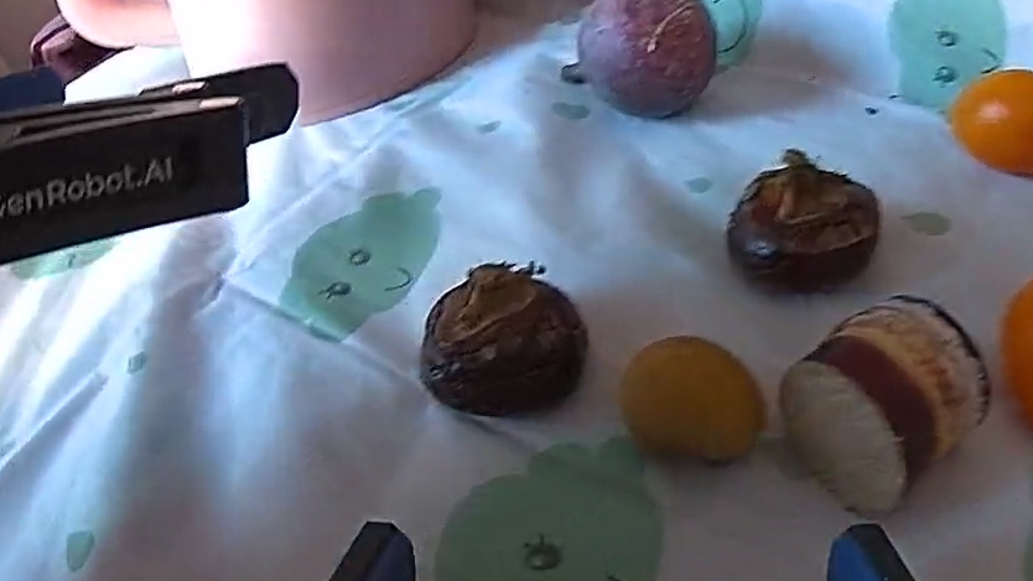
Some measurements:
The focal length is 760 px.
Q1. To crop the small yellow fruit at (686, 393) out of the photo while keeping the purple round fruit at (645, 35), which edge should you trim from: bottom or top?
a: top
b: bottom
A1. b

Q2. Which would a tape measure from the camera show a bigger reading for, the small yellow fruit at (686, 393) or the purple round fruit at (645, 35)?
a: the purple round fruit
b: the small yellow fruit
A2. a

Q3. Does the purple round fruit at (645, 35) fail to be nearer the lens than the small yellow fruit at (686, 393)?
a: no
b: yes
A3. b

